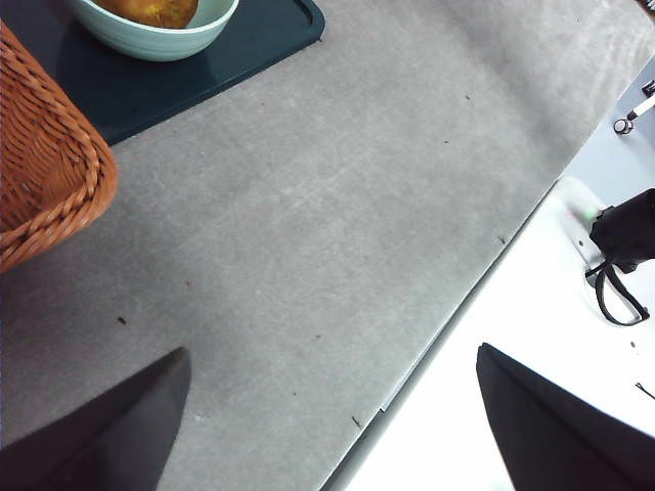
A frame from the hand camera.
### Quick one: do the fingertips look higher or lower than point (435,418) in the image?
higher

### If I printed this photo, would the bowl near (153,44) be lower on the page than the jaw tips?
no

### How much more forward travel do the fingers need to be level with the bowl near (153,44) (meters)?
0.225

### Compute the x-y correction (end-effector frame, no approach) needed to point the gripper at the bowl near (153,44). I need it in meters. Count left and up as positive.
(0.119, 0.088)

